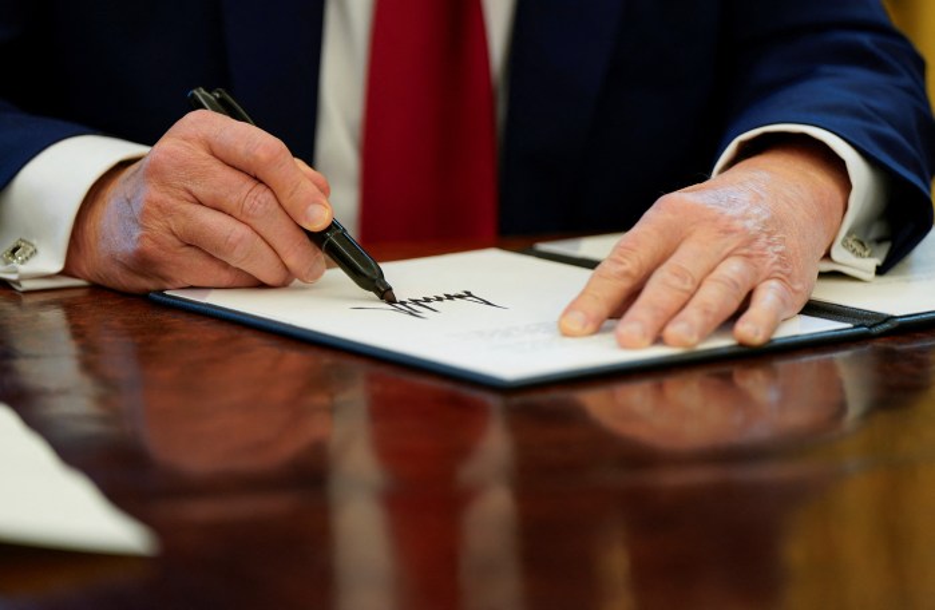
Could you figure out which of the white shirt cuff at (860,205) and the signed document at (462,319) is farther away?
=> the white shirt cuff
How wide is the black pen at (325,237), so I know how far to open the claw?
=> ~0.014 m
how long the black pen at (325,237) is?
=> ~0.128 m
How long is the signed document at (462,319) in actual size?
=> ~0.291 m
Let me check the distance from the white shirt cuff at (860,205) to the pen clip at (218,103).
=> ~0.319 m
